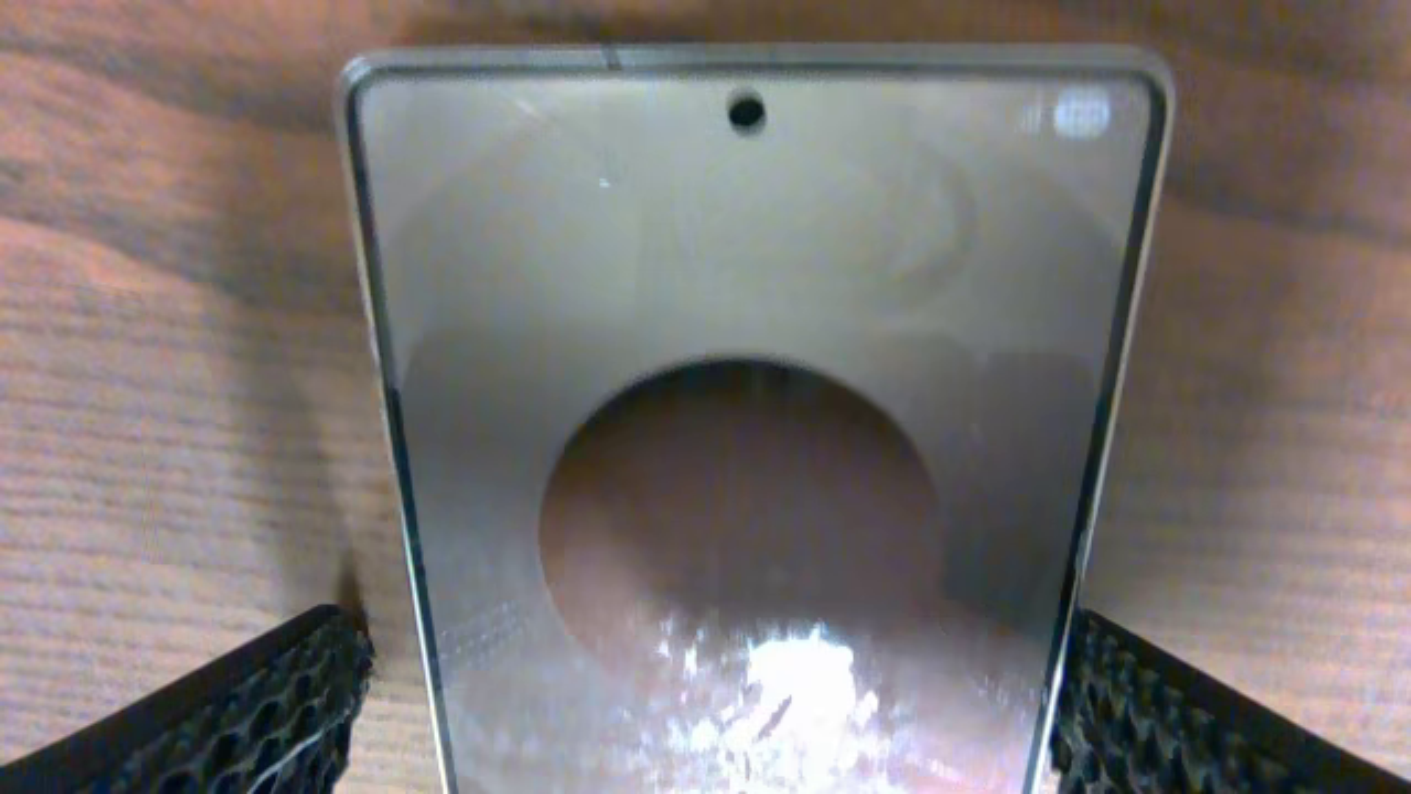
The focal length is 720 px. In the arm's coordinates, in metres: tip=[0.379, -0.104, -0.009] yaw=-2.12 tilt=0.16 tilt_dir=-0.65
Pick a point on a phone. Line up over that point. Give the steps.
Phone: pixel (752, 265)
Going straight down, the gripper lands at: (703, 651)
Offset right in the image: about 0.005 m
Offset up in the image: about 0.051 m
Image right, in the arm's axes = (cos(yaw), sin(yaw)) = (cos(-2.12), sin(-2.12)) = (-0.522, -0.853)
Image up, in the arm's axes = (-sin(yaw), cos(yaw)) = (0.853, -0.522)
Move = offset right * image right + offset up * image up = 0.005 * (-0.522, -0.853) + 0.051 * (0.853, -0.522) = (0.041, -0.031) m
New position = tip + move = (0.379, -0.104) + (0.041, -0.031) = (0.420, -0.135) m
Distance to move = sqrt(0.041^2 + (-0.031)^2) = 0.051 m
Lined up already (within 0.02 m)? 0.051 >= 0.02, so no
